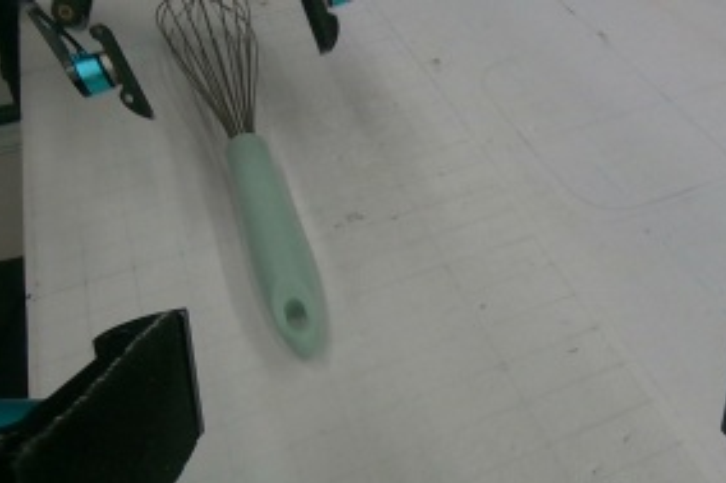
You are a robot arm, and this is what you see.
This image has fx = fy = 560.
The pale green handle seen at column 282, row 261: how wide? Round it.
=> My estimate is 3cm.
